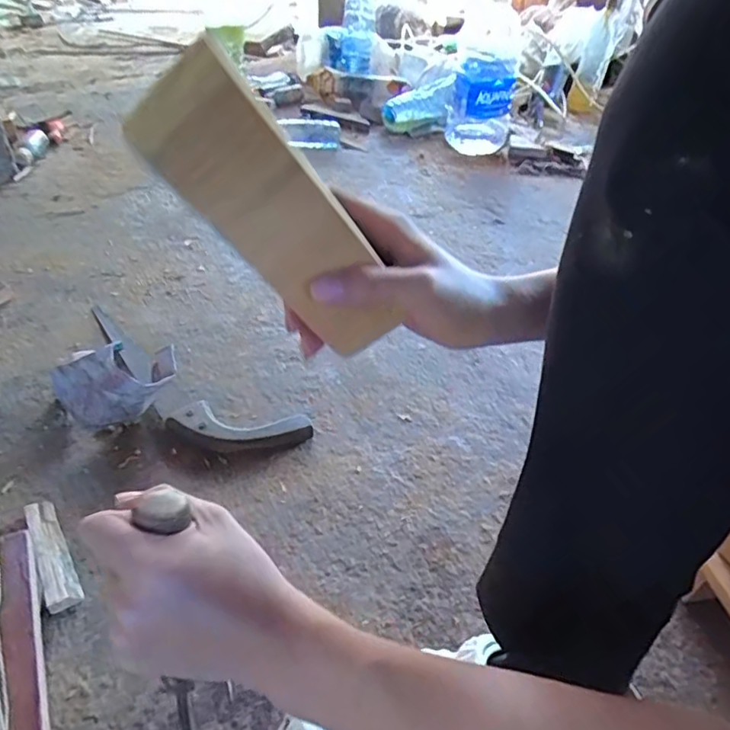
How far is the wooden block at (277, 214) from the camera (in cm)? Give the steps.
Opposite edges: (160, 78), (397, 325)
Real span ≈ 18.6 cm
Span in the image = √((397 − 160)² + (325 − 78)²) = 342 px
Focal length ≈ 570 px
Distance = focal length × real span / span in the image = 570 × 18.6 / 342 = 31.0 cm
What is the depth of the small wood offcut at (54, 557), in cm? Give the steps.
Opposite edges: (32, 503), (67, 608)
Real span ≈ 10.9 cm
Span in the image = √((67 − 32)² + (608 − 503)²) = 111 px
Distance = focal length × real span / span in the image = 570 × 10.9 / 111 = 56.0 cm
